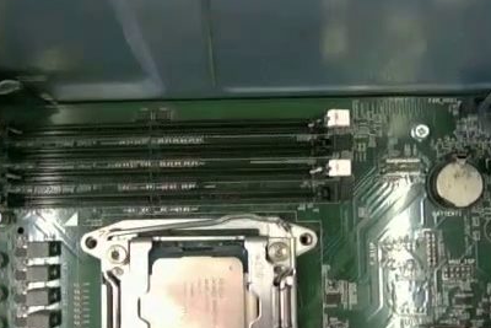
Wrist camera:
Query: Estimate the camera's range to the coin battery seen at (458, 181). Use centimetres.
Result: 20.8cm.
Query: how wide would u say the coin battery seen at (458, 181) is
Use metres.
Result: My estimate is 0.023m.
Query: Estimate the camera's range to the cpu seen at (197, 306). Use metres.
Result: 0.204m, roughly.
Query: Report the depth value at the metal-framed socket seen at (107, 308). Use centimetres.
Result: Around 20.8cm.
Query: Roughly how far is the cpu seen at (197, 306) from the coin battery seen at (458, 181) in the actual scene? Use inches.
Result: Approximately 4.9in.
